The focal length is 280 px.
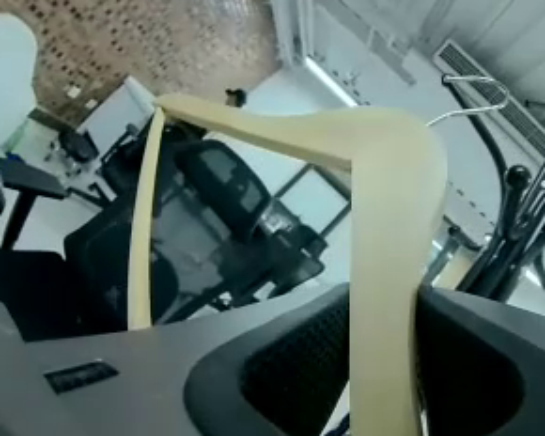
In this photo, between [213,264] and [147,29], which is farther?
[147,29]

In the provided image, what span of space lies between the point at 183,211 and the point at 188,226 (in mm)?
74

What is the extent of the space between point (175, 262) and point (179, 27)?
150.86 inches

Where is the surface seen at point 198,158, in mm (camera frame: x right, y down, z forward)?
(-364, -271, 1424)

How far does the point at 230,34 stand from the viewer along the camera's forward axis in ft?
15.03

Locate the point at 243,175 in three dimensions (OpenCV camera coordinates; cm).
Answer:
(-14.3, -19.7, 141.8)

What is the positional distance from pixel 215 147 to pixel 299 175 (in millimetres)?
5849

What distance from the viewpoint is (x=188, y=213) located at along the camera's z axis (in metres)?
1.43

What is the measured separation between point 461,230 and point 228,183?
709.3cm

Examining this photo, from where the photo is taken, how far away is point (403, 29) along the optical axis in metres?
2.81

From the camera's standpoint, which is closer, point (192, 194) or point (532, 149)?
point (192, 194)

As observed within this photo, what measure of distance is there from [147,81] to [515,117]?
206.51 inches

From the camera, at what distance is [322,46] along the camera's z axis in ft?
18.07

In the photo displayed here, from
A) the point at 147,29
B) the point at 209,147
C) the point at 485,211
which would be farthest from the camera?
the point at 485,211

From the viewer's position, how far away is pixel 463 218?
20.185 ft

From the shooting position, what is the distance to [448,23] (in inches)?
89.98

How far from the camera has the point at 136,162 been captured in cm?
362.6

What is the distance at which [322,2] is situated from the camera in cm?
371.7

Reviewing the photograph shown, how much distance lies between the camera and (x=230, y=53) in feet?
16.71

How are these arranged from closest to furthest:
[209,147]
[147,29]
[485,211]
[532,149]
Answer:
[209,147], [532,149], [147,29], [485,211]

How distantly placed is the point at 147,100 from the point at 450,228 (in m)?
7.18

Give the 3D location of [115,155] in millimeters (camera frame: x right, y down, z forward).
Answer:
(-1865, -629, 3371)

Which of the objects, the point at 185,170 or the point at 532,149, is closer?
the point at 185,170
